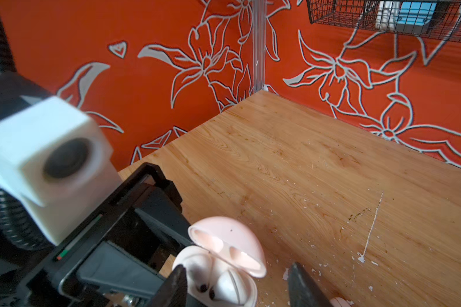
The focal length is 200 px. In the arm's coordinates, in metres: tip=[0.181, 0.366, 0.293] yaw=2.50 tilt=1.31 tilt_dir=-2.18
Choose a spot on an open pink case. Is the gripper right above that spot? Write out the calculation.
Open pink case: pixel (238, 238)
Going straight down, the gripper lands at: (241, 279)
Offset right in the image: about -0.001 m
Offset up in the image: about 0.016 m
Image right, in the arm's axes = (cos(yaw), sin(yaw)) = (cos(2.50), sin(2.50)) = (-0.801, 0.598)
Image up, in the arm's axes = (-sin(yaw), cos(yaw)) = (-0.598, -0.801)
Move = offset right * image right + offset up * image up = -0.001 * (-0.801, 0.598) + 0.016 * (-0.598, -0.801) = (-0.009, -0.013) m
Target = tip + move = (0.181, 0.366) + (-0.009, -0.013) = (0.172, 0.353) m
Distance to move = sqrt((-0.009)^2 + (-0.013)^2) = 0.016 m
Lined up (within 0.02 m)? 0.016 < 0.02, so yes
